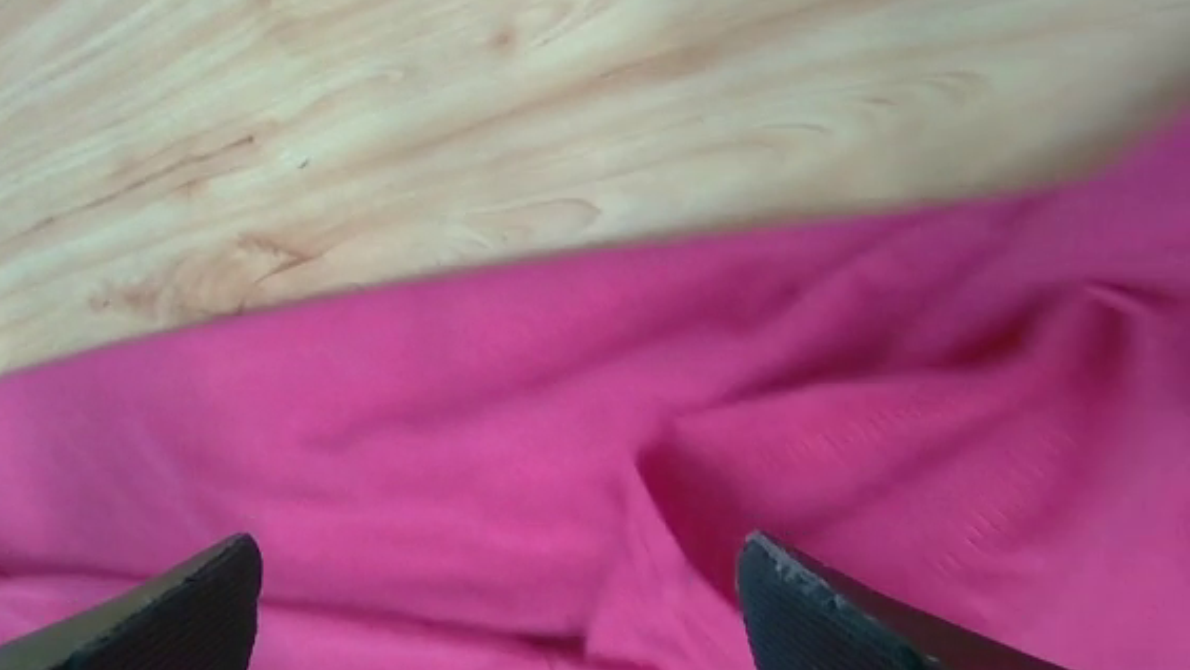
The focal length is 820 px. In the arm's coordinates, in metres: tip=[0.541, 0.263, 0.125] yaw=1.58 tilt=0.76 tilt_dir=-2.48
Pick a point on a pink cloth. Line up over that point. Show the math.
Pink cloth: pixel (500, 477)
Going straight down, the gripper lands at: (649, 453)
Error right in the image ≈ -0.055 m
Error up in the image ≈ -0.019 m
Image right, in the arm's axes = (cos(yaw), sin(yaw)) = (cos(1.58), sin(1.58)) = (-0.009, 1.000)
Image up, in the arm's axes = (-sin(yaw), cos(yaw)) = (-1.000, -0.009)
Move = error right × image right + error up × image up = -0.055 × (-0.009, 1.000) + (-0.019) × (-1.000, -0.009) = (0.019, -0.055) m
Goal = tip + move = (0.541, 0.263) + (0.019, -0.055) = (0.560, 0.208) m
Length of the move = √(0.019² + (-0.055)²) = 0.058 m
Already lined up (within 0.02 m)? 0.058 ≥ 0.02, so no
